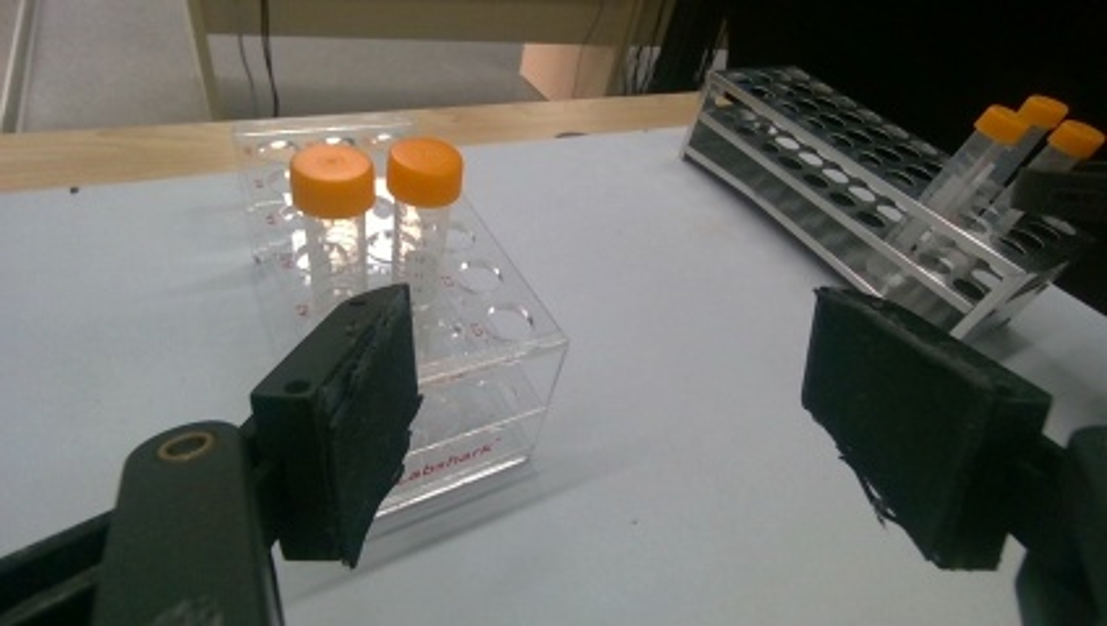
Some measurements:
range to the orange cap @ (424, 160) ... 15 centimeters
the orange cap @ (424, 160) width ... 2 centimeters
